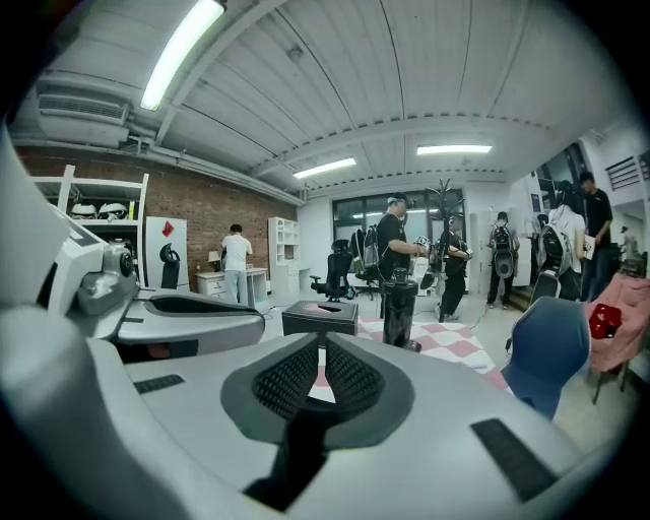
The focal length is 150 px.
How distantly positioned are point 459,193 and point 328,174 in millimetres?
3305

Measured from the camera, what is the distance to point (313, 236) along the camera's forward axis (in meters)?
4.419

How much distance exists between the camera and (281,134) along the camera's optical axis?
6.651 feet

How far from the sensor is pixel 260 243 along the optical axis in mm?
3538

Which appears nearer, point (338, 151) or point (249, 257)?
point (338, 151)

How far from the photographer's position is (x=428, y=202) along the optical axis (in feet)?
10.895

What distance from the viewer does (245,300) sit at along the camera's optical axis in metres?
2.407

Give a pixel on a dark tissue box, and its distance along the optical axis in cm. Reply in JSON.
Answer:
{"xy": [319, 317], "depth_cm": 39.0}

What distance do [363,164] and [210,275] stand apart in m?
3.576

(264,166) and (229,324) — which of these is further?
(264,166)

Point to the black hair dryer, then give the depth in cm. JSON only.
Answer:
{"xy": [398, 304], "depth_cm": 32.8}

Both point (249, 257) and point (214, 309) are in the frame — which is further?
point (249, 257)

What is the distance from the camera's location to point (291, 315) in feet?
1.350

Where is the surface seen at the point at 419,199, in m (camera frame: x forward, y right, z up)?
(3.420, 2.465, 1.507)

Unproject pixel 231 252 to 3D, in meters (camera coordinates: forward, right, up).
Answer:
(2.205, -1.450, 0.095)

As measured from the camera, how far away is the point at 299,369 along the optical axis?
0.254 feet

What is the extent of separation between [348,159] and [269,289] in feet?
10.613

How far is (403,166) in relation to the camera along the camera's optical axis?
2881 mm

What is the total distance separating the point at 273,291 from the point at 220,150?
3.198 meters
